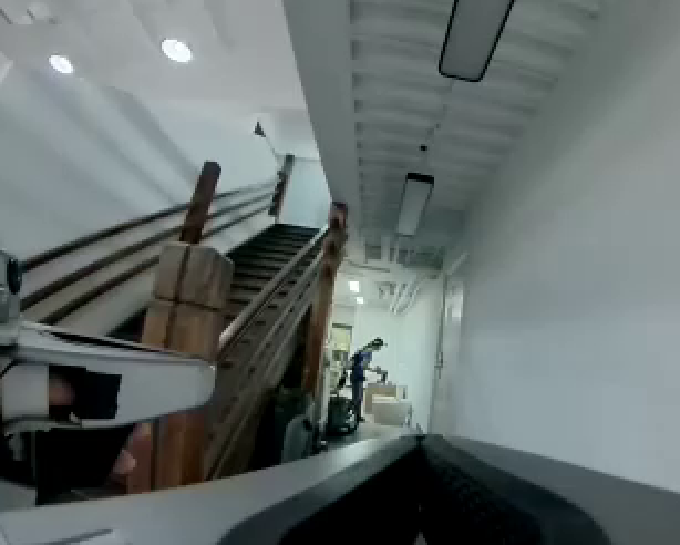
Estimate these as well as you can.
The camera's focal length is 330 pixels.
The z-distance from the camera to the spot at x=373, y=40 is 155 centimeters.
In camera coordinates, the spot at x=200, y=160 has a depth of 351 centimeters.
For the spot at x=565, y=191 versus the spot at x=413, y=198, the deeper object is the spot at x=413, y=198.
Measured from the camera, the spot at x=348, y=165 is 269 centimeters away.
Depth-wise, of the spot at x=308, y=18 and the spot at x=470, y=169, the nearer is the spot at x=308, y=18.
